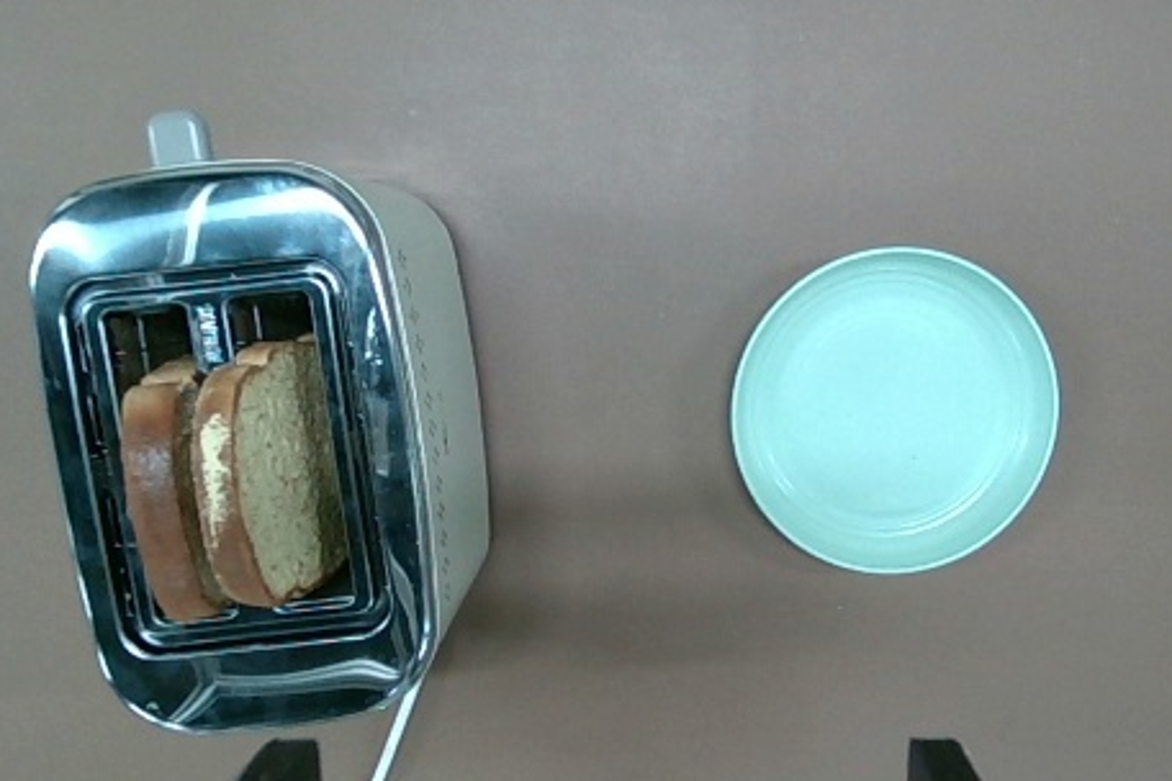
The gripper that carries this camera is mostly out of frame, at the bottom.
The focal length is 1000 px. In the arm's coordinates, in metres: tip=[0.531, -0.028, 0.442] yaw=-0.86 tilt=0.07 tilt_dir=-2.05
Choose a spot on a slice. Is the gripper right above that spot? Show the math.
Slice: pixel (155, 412)
Spot straight below the gripper: (644, 371)
Gap right in the picture: about -0.188 m
Gap up in the picture: about 0.021 m, after correcting for the viewing angle (in raw pixels, the point is below the landing spot)
Picture right, in the arm's axes = (cos(yaw), sin(yaw)) = (cos(-0.86), sin(-0.86)) = (0.652, -0.758)
Picture up, in the arm's axes = (-sin(yaw), cos(yaw)) = (0.758, 0.652)
Move = gap right * picture right + gap up * picture up = -0.188 * (0.652, -0.758) + 0.021 * (0.758, 0.652) = (-0.107, 0.156) m
Goal = tip + move = (0.531, -0.028) + (-0.107, 0.156) = (0.424, 0.128) m
Distance to move = sqrt((-0.107)^2 + 0.156^2) = 0.189 m
Lined up (within 0.02 m)? 0.189 >= 0.02, so no
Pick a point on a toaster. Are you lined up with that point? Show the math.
Toaster: pixel (201, 258)
Spot straight below the gripper: (644, 371)
Gap right in the picture: about -0.180 m
Gap up in the picture: about 0.079 m
Picture right, in the arm's axes = (cos(yaw), sin(yaw)) = (cos(-0.86), sin(-0.86)) = (0.652, -0.758)
Picture up, in the arm's axes = (-sin(yaw), cos(yaw)) = (0.758, 0.652)
Move = gap right * picture right + gap up * picture up = -0.180 * (0.652, -0.758) + 0.079 * (0.758, 0.652) = (-0.057, 0.188) m
Goal = tip + move = (0.531, -0.028) + (-0.057, 0.188) = (0.474, 0.160) m
Distance to move = sqrt((-0.057)^2 + 0.188^2) = 0.196 m
Lined up (within 0.02 m)? 0.196 >= 0.02, so no
